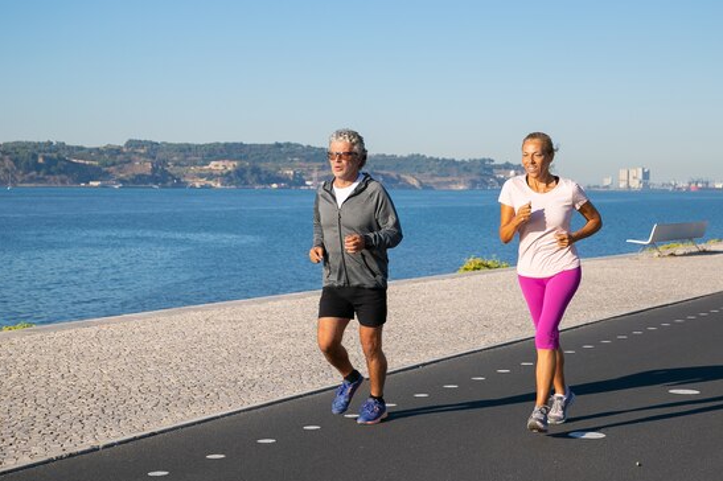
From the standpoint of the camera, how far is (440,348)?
414 inches

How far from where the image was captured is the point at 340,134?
6708 millimetres

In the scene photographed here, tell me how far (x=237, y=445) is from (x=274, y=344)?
4.53 m

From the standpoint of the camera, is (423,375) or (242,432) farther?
(423,375)

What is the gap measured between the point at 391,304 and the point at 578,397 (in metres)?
6.96

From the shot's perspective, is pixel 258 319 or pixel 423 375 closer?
pixel 423 375

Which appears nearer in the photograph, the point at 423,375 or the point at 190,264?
the point at 423,375

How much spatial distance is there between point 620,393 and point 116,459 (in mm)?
3605

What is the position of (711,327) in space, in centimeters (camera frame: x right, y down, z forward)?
(364, 90, 1185)

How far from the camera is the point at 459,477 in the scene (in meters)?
5.51

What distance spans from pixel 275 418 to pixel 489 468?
70.6 inches

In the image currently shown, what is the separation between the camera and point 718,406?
736 cm

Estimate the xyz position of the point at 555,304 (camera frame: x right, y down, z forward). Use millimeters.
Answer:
(1107, 365, 6490)

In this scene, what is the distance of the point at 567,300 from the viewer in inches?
258

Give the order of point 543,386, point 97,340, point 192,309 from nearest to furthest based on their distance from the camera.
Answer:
point 543,386, point 97,340, point 192,309

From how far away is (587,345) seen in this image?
34.3 feet

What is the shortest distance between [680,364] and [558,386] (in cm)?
273

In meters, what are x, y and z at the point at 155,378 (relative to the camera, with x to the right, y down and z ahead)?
(-1.59, 1.06, 8.78)

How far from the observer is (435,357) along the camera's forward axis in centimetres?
968

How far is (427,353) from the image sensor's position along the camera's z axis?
1014 cm

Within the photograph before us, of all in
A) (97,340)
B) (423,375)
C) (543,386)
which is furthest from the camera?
(97,340)

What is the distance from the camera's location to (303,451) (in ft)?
20.0

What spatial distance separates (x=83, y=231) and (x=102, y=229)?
3526 millimetres
